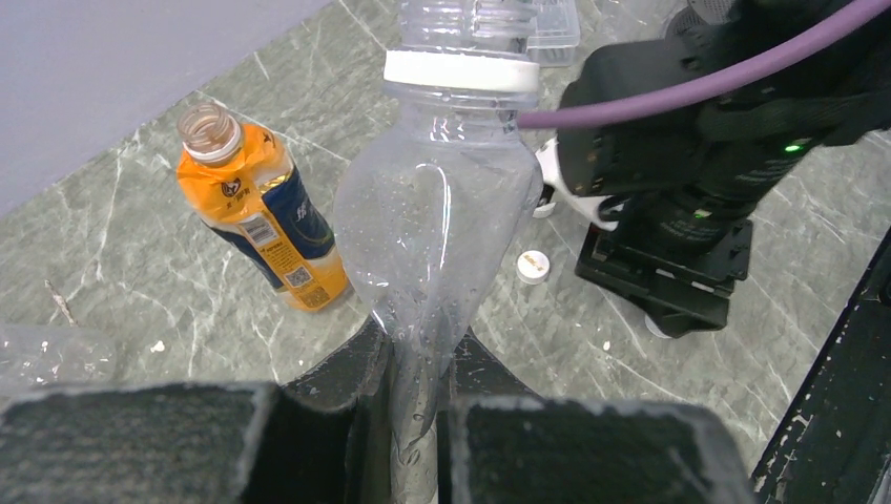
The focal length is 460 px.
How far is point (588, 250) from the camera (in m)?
0.303
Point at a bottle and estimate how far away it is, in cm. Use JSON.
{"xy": [236, 170], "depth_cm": 25.8}
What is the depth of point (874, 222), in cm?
42.5
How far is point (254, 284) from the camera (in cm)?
43.5
